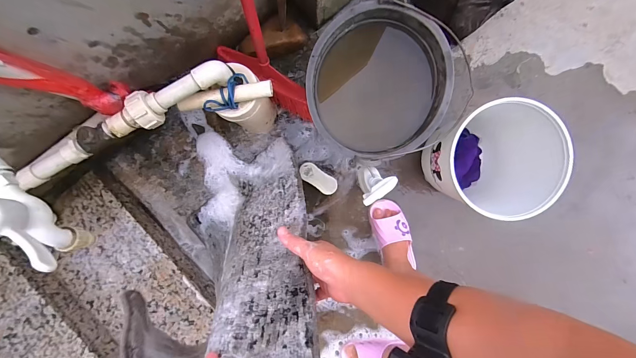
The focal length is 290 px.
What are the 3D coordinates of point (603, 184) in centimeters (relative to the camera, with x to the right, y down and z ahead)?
(80.5, 1.5, 81.6)

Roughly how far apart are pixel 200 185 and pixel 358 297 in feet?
2.12

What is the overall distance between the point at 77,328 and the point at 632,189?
1.50m

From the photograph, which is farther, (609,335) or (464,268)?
(464,268)

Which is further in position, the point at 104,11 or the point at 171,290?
the point at 171,290

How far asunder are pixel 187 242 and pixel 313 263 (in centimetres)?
59.9

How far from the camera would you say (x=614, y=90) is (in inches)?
31.78

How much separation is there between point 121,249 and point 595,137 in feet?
4.23

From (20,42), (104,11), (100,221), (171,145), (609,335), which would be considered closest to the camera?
(609,335)

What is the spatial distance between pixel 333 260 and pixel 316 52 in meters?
0.43

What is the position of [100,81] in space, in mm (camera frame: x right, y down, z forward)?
(-409, -183, 544)

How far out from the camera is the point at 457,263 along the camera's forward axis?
0.85 m

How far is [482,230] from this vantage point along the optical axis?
2.752ft

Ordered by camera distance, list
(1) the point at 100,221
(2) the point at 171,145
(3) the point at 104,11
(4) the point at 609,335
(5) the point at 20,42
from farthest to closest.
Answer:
(2) the point at 171,145, (1) the point at 100,221, (3) the point at 104,11, (5) the point at 20,42, (4) the point at 609,335

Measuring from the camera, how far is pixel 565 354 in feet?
0.63

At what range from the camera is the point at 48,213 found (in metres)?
0.27

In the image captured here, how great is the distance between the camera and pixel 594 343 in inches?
7.41

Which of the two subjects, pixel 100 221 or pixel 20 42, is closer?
pixel 20 42

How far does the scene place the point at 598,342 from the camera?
189mm

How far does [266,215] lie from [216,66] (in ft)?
0.97

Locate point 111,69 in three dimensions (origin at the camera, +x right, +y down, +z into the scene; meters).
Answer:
(-0.389, -0.206, 0.545)

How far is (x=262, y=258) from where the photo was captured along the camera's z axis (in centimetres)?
45.3

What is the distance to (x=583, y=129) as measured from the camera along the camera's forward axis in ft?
2.64
